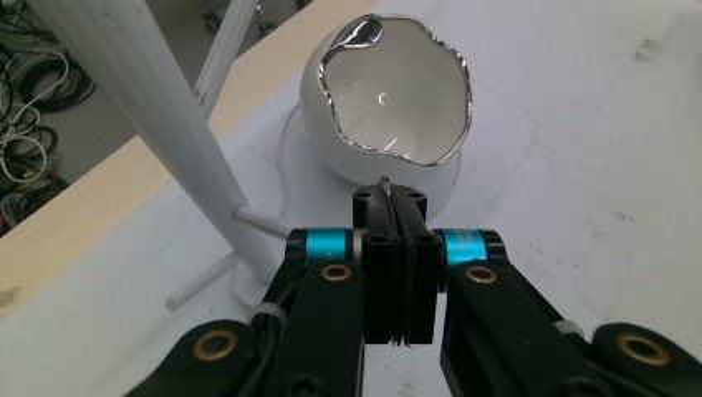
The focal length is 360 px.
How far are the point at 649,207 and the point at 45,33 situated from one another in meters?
1.908

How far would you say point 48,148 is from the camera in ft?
3.833

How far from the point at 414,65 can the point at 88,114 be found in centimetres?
135.7

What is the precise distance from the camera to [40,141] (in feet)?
3.888

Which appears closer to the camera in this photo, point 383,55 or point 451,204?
point 383,55

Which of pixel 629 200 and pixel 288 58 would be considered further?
pixel 288 58

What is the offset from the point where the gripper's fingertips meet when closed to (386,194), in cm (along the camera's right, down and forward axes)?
(0.3, -0.9, 1.0)

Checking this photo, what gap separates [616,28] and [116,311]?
2.020 ft

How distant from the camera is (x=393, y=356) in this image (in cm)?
26.2

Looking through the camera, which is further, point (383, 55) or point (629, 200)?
point (629, 200)

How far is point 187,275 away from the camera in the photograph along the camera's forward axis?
0.282 metres

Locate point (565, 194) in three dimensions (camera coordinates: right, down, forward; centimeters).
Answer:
(19.9, -0.4, 33.3)

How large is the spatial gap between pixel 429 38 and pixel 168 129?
0.238 metres

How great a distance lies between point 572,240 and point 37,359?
16.71 inches

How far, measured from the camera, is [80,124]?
121.5 centimetres

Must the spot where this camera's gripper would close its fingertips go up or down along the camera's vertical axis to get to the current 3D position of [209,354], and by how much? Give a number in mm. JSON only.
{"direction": "down", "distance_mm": 16}

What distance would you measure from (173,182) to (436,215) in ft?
0.767

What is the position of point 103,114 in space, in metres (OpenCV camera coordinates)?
(-0.860, -0.291, 1.238)

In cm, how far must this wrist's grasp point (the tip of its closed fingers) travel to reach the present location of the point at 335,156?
15.0

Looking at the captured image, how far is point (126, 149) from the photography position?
0.354m

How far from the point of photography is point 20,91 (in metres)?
1.262

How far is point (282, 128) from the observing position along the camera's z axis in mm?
342

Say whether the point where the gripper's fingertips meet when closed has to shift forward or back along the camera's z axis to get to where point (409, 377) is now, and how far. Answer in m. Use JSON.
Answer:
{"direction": "forward", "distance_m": 0.142}

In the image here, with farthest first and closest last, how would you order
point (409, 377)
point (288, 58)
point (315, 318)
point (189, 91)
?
point (288, 58)
point (409, 377)
point (189, 91)
point (315, 318)

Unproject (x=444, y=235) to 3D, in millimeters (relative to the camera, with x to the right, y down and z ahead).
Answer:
(23, 9, 90)

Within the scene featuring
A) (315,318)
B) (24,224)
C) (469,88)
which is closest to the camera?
(315,318)

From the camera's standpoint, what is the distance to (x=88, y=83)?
1.301 metres
